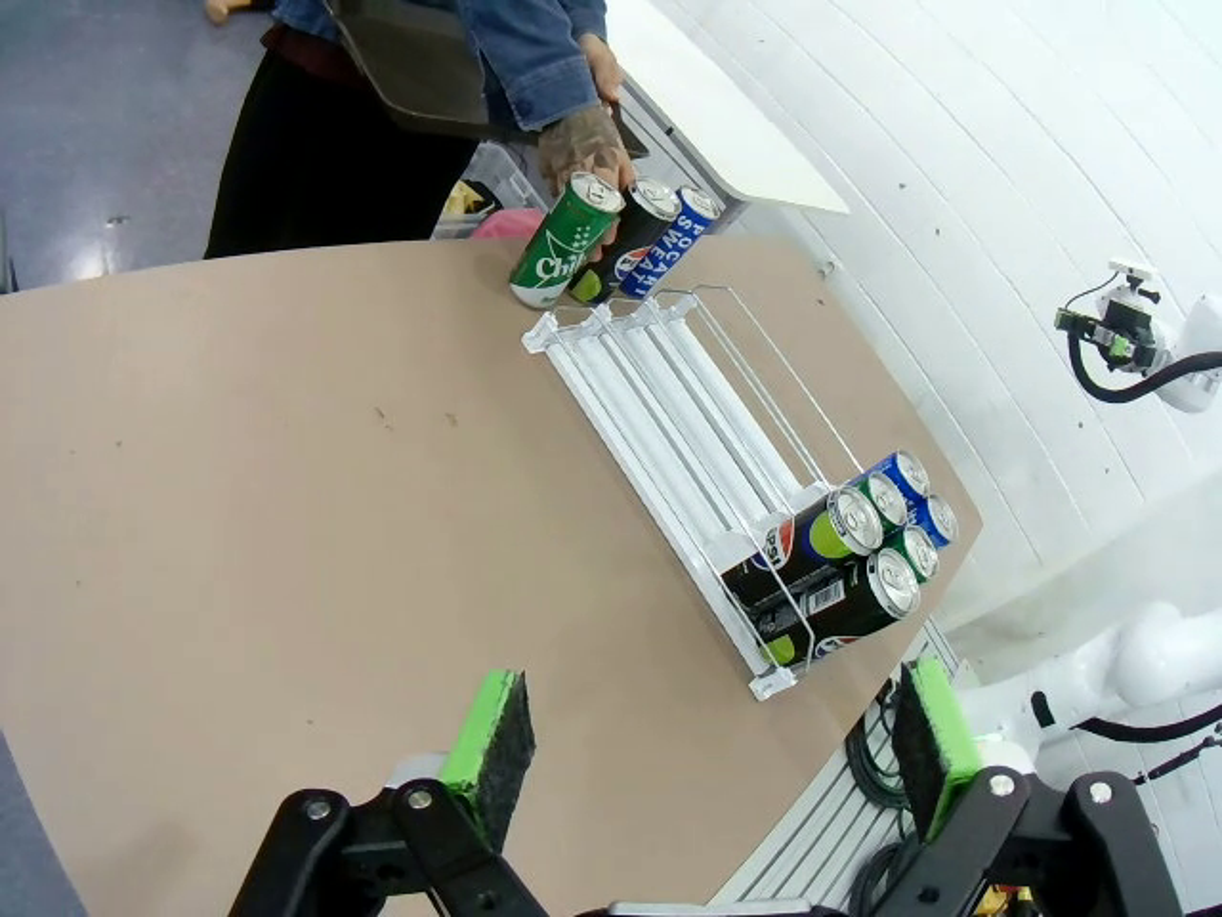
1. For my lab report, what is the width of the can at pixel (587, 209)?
about 4.7 cm
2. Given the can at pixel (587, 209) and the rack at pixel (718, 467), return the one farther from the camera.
the rack
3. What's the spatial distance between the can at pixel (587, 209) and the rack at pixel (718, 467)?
about 27.1 cm
